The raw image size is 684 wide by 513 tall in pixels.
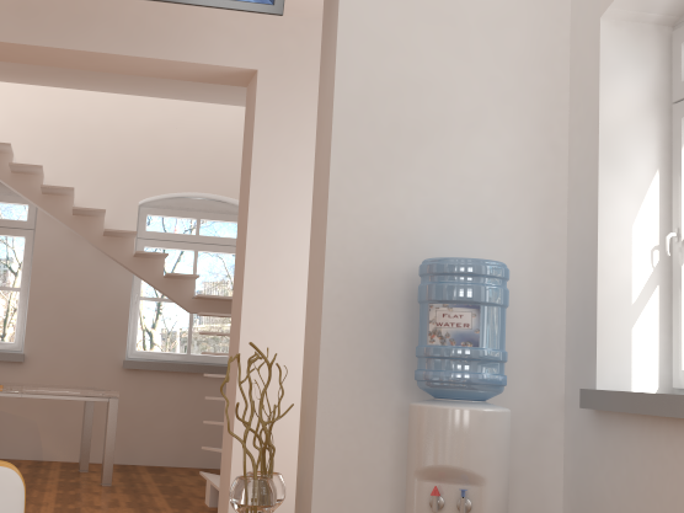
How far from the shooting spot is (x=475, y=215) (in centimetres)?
495

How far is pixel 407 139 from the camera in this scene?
491 cm

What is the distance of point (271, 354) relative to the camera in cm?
715

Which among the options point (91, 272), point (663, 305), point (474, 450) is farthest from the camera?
point (91, 272)

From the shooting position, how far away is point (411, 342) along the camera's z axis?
190 inches

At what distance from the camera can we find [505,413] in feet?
14.6

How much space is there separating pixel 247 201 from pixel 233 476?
1.78 metres

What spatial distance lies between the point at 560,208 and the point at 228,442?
3.16 meters

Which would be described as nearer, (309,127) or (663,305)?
(663,305)

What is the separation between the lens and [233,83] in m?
7.68

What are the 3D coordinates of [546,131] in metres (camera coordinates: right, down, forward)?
(0.94, -0.58, 5.08)

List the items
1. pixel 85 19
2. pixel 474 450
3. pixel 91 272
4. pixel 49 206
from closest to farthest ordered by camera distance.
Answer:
1. pixel 474 450
2. pixel 85 19
3. pixel 49 206
4. pixel 91 272

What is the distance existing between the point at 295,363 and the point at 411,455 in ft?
9.03

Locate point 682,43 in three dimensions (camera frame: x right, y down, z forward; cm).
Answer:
(148, -93, 481)

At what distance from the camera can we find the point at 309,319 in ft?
16.4

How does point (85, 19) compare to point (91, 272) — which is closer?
point (85, 19)

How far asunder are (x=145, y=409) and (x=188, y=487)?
189cm

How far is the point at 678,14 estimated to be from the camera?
4.84m

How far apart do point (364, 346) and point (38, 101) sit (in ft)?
23.2

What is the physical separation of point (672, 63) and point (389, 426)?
2.02 metres

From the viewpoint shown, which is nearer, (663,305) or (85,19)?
(663,305)

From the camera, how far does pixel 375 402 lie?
4766 millimetres

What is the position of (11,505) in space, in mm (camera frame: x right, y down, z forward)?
(-1005, 755, 3325)
